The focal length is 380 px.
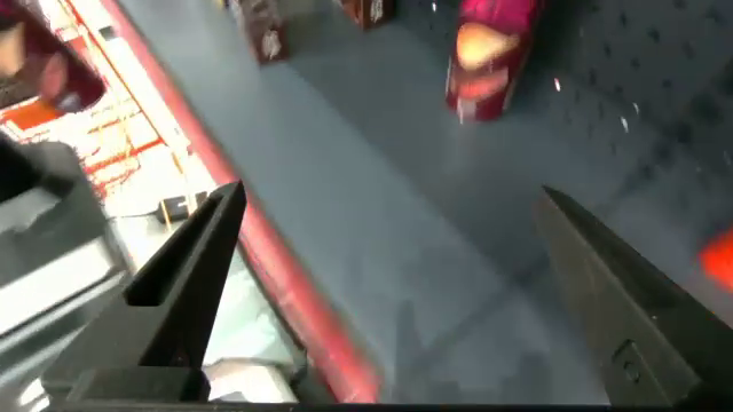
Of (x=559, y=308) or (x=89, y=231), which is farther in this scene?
(x=89, y=231)

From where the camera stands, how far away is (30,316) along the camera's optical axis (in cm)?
37.1

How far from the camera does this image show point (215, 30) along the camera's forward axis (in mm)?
510

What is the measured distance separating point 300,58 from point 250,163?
166 millimetres

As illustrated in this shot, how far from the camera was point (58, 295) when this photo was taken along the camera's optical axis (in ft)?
1.244

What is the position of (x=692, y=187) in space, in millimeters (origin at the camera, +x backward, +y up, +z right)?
(-329, 16, 292)

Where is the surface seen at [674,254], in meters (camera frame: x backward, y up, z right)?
(-0.309, -0.041, 0.258)

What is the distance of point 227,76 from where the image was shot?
0.459 meters

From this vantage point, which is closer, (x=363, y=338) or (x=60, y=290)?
(x=363, y=338)

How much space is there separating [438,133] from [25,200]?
46.0 centimetres

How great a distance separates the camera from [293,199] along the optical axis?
36.0 cm

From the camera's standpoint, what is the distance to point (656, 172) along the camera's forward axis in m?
0.343

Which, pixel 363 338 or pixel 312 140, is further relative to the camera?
pixel 312 140

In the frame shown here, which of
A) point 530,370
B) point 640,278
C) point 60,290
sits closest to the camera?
point 640,278

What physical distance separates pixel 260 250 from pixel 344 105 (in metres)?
0.187

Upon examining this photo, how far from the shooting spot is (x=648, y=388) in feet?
0.237

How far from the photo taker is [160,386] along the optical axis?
60mm

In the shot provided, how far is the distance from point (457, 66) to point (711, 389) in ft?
1.130

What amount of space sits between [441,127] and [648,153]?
0.639ft

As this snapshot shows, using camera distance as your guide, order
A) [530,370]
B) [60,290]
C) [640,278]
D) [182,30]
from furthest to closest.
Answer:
[182,30], [60,290], [530,370], [640,278]

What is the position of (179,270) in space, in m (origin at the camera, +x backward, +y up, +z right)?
(-0.088, -0.015, -0.044)

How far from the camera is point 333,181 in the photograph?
0.369 m

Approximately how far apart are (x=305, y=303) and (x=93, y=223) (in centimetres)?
29.2
